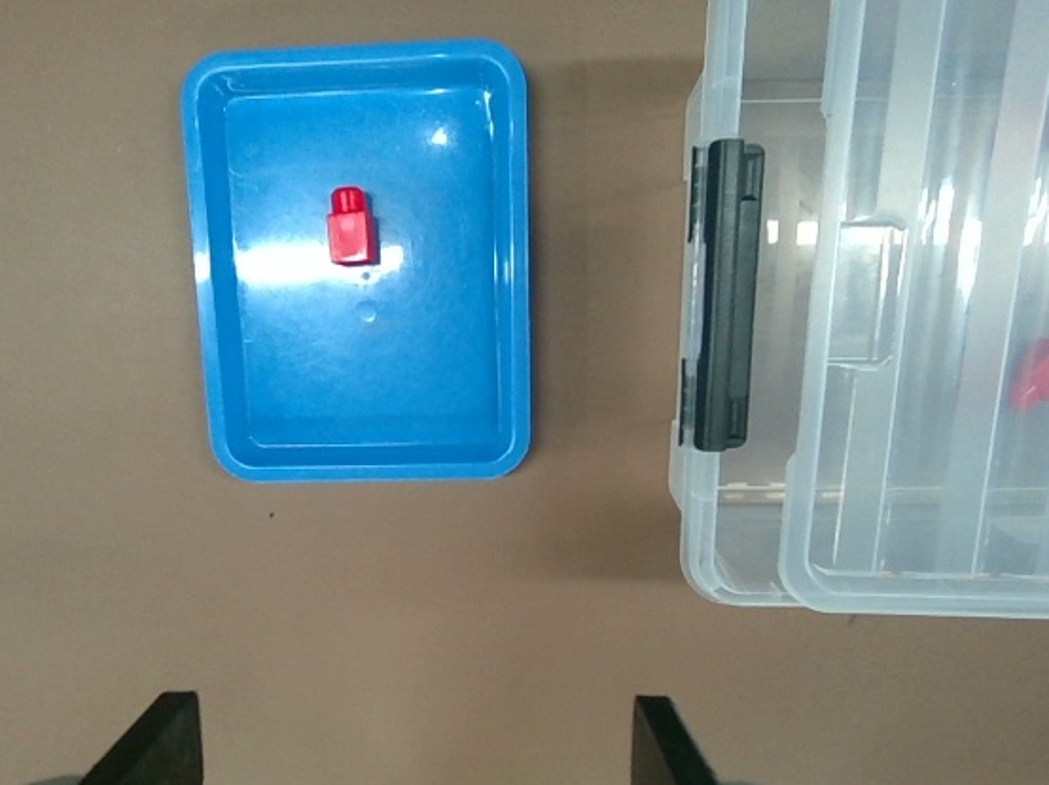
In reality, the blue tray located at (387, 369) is 0.26 metres wide.
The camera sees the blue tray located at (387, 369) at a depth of 0.62 metres.
